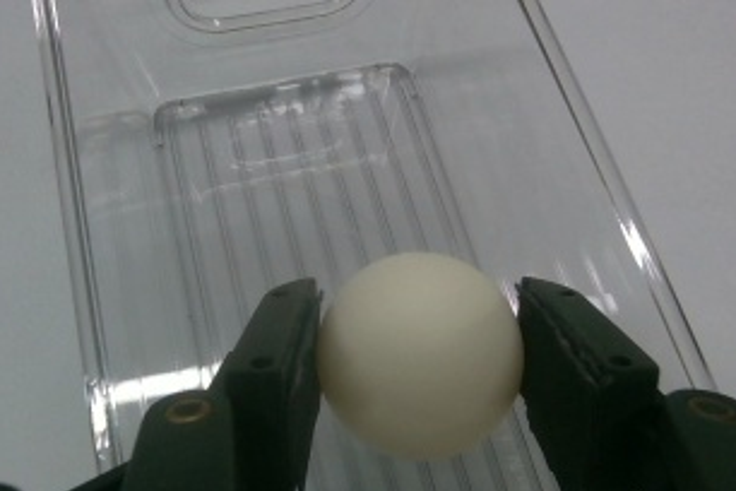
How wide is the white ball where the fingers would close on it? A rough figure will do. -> 4 cm.
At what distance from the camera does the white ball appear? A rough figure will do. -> 9 cm.
